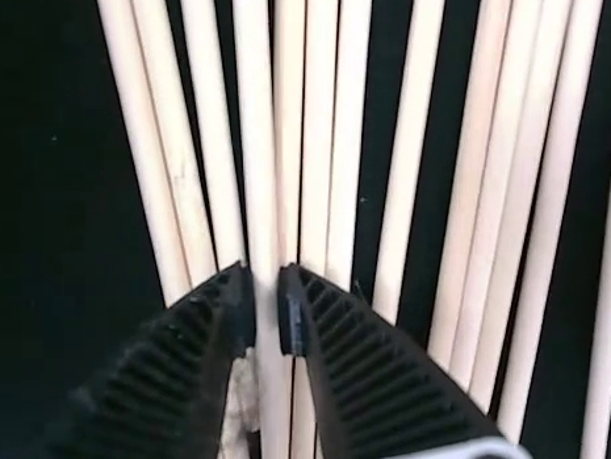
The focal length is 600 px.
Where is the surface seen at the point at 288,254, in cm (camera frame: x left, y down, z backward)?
(0.4, 0.5, -13.2)

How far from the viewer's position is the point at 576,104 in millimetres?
124

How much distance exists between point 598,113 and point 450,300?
0.051m

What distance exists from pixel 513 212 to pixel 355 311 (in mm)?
45

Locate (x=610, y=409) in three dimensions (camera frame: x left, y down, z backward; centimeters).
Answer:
(-7.5, 4.4, -14.9)

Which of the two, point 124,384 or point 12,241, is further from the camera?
point 12,241

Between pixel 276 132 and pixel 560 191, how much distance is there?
0.206 ft

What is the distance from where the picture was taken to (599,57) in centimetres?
12.3

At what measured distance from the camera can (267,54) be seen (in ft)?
0.382

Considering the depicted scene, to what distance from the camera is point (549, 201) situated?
130 millimetres

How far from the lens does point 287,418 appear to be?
143mm

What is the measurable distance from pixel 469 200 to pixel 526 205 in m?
0.013

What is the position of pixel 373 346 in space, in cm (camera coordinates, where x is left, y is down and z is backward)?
(-1.2, 2.0, -10.5)

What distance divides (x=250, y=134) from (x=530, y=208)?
0.063m

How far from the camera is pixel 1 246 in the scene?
12.5cm

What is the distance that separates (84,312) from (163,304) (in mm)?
17

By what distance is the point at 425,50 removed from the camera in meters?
0.118

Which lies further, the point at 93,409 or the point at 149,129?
the point at 149,129

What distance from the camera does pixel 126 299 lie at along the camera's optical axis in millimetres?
132

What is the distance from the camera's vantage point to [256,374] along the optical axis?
0.458ft
